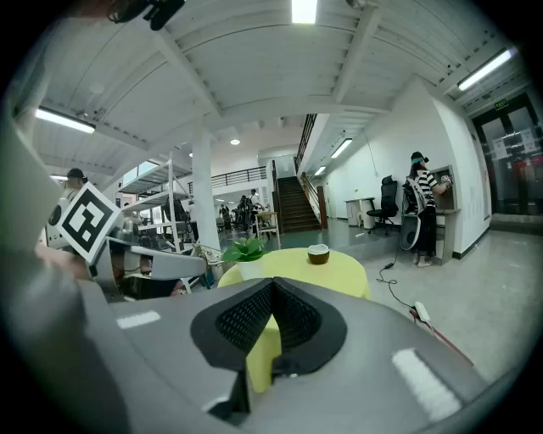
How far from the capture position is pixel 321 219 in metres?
3.349

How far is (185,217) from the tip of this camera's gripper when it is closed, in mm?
1796

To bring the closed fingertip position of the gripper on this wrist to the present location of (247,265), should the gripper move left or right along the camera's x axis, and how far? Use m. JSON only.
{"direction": "left", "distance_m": 0.085}

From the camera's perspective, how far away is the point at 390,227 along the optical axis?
2.056 m

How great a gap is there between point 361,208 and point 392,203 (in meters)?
1.143

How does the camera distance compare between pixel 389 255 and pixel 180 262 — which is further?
pixel 389 255

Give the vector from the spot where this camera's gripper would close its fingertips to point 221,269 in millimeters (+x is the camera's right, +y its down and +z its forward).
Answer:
(-763, 755, 1616)

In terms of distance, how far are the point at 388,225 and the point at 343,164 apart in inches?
96.77

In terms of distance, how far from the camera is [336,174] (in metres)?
4.251

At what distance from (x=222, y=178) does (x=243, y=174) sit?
3.940ft

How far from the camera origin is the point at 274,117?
1816 mm

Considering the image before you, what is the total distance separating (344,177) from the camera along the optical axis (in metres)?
3.751

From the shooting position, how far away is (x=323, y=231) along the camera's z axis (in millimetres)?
3029

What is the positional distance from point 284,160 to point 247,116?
18.820 feet

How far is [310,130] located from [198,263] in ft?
13.360

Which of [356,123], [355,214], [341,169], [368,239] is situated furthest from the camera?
[341,169]

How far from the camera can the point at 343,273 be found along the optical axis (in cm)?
42.0

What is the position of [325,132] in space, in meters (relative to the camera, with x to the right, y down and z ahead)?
(1.136, -1.791, 2.418)

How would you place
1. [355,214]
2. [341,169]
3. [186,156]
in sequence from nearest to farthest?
1. [355,214]
2. [341,169]
3. [186,156]

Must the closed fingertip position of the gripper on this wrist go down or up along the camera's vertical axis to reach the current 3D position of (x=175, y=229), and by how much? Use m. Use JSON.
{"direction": "down", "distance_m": 0.133}

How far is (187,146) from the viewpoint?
4.943 meters

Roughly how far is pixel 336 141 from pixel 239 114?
2714 mm

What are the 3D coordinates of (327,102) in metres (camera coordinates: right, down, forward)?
(0.873, -1.802, 1.572)

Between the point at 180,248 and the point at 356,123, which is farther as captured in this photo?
the point at 356,123

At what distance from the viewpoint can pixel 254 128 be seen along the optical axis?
20.428ft

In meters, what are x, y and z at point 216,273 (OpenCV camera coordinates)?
(-0.834, 0.872, 1.700)
